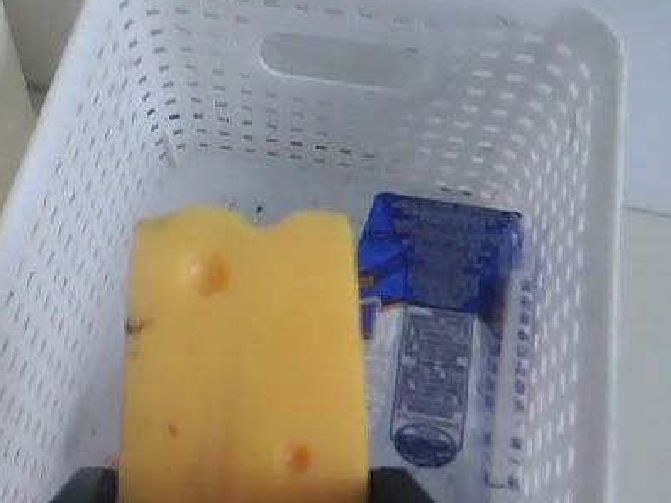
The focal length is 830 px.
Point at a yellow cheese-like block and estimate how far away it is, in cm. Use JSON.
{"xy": [239, 434], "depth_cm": 10.3}
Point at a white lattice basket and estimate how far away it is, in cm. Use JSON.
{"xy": [207, 26], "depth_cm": 25.8}
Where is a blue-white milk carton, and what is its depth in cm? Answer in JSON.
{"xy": [441, 332], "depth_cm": 22.5}
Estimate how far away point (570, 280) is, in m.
0.207
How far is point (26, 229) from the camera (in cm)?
21.1
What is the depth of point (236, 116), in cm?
29.1
